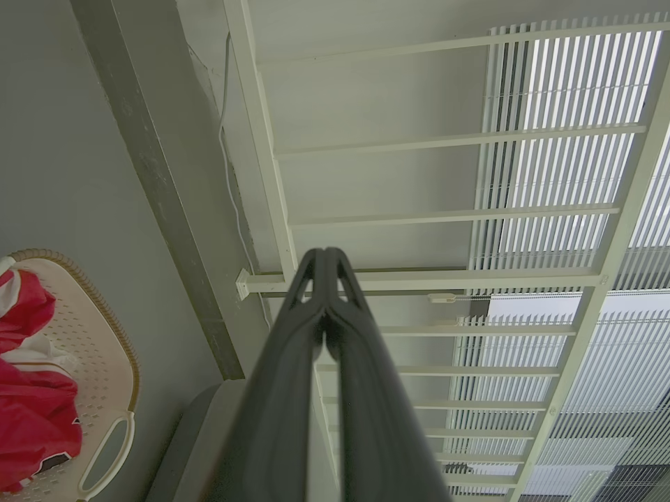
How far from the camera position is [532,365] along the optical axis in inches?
45.39

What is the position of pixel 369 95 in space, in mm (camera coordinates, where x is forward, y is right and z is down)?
(909, 92, -422)

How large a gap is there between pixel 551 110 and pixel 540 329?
0.630 meters

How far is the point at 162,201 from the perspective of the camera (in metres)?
0.698

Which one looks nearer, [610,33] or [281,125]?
[610,33]

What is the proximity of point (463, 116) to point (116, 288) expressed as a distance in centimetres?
92.5

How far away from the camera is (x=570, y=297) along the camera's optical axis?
40.06 inches

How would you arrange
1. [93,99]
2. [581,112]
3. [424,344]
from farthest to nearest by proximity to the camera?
1. [424,344]
2. [581,112]
3. [93,99]

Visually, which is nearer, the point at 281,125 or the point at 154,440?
the point at 154,440

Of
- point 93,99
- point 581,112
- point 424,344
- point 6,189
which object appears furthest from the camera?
point 424,344

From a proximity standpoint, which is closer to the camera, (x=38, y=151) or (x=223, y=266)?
(x=38, y=151)

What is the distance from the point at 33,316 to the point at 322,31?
815mm

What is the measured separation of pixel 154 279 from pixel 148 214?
0.466 feet

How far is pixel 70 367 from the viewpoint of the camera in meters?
0.454

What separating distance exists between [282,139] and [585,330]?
0.995 m

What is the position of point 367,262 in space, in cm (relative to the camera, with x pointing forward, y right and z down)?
(118.1, 10.8, 3.8)

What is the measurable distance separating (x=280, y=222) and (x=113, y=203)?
377mm

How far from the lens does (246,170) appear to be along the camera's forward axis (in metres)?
1.022

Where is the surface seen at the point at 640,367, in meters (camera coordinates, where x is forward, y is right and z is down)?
(1.204, 1.048, 0.402)

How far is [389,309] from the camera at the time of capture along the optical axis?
4.105 feet

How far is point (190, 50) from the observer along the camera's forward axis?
0.763 m

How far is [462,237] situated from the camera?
1.084 m

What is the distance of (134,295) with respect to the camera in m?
0.644
